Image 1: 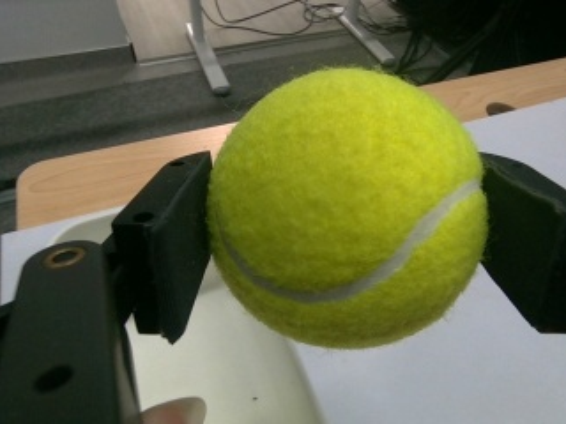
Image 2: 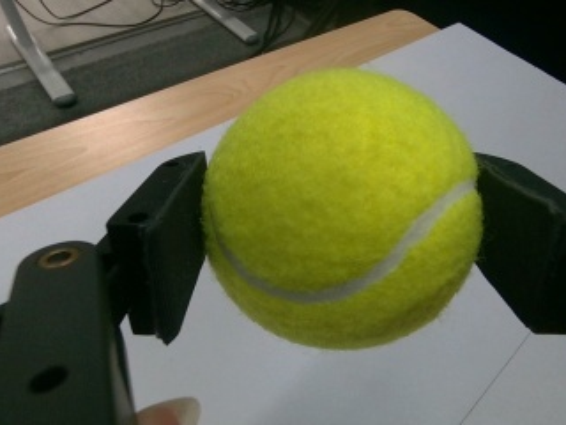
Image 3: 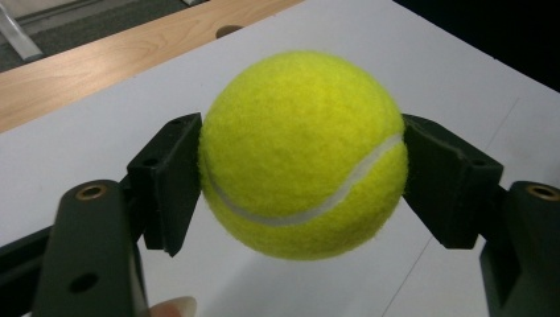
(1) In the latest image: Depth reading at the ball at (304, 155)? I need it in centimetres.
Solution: Estimated at 6.1 centimetres.
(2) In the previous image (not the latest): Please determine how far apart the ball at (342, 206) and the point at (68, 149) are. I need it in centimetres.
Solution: That's roughly 37.0 centimetres.
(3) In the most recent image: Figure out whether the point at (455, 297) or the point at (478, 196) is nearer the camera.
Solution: The point at (478, 196) is closer to the camera.
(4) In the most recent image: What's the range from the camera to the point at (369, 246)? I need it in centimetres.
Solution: Approximately 22.0 centimetres.
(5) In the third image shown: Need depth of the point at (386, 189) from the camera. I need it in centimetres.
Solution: About 7.0 centimetres.
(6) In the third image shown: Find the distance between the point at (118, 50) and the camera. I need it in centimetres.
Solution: I'd estimate 33.3 centimetres.
